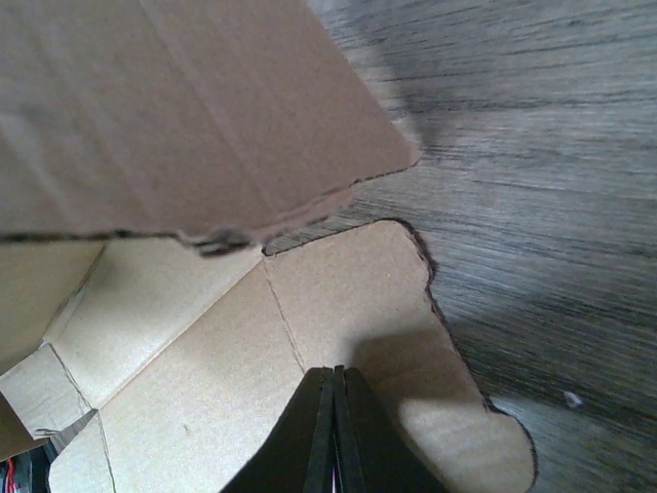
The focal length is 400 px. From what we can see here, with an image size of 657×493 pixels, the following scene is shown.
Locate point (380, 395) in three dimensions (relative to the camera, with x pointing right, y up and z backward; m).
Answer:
(0.012, -0.034, -0.092)

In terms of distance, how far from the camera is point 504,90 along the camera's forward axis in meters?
0.072

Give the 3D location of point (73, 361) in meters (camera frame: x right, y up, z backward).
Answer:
(-0.129, -0.058, -0.202)

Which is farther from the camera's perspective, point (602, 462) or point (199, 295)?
point (199, 295)

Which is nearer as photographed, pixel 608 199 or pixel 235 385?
pixel 608 199

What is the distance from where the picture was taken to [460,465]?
8.0 cm

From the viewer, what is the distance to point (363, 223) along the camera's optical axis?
95 millimetres

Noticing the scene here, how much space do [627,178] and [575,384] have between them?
0.034 metres

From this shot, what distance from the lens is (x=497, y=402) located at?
0.075m

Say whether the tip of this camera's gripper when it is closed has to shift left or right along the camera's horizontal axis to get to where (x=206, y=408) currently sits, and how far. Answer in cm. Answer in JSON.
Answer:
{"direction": "left", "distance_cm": 4.3}

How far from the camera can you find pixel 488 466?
76 millimetres

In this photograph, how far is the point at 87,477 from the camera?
21.0 centimetres

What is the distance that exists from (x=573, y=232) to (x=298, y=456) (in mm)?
56

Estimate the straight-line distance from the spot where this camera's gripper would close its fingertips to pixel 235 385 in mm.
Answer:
45

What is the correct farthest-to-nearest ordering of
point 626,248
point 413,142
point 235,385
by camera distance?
point 235,385, point 413,142, point 626,248

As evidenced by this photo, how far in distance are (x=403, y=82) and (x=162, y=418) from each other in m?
0.153

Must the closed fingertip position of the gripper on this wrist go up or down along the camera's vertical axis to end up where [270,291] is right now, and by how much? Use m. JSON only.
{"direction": "up", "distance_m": 0.022}

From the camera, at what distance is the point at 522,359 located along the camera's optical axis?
0.071 meters

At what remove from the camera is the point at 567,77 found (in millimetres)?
65

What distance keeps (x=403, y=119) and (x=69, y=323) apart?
193mm

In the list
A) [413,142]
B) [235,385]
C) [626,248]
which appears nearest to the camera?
[626,248]

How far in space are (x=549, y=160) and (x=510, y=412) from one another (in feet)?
0.150

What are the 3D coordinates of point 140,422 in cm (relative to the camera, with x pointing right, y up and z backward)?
(-8.1, -7.7, -17.3)

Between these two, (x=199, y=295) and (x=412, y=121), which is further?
(x=199, y=295)

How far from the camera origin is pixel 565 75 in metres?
0.066

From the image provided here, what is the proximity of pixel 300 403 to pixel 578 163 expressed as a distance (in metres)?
0.063

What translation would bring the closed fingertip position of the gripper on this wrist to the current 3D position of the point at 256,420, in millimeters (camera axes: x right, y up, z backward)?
(-23, -18, -26)
